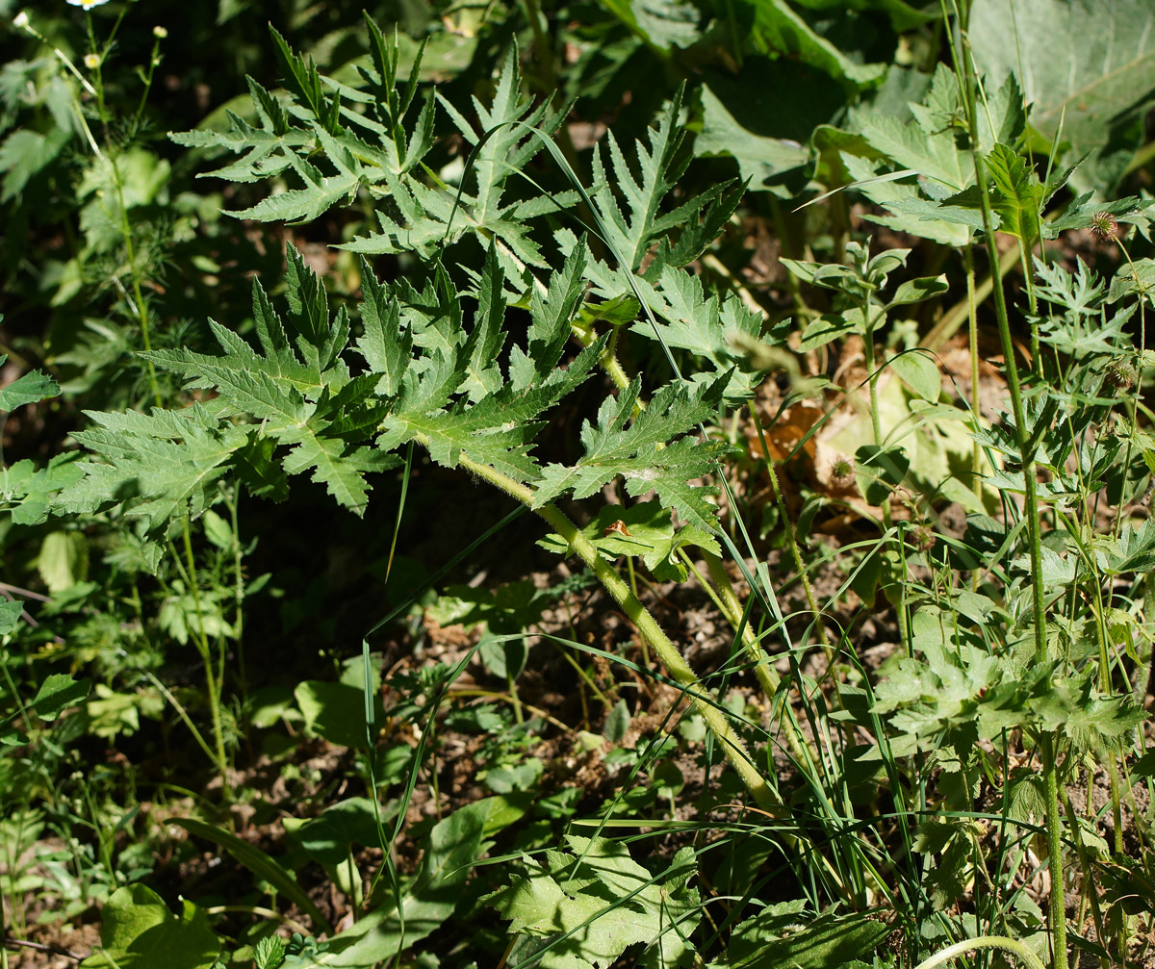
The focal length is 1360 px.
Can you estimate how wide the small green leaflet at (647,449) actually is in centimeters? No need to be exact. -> 8
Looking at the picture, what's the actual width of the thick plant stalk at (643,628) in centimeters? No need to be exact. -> 1
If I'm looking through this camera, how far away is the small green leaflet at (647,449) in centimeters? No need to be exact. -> 70
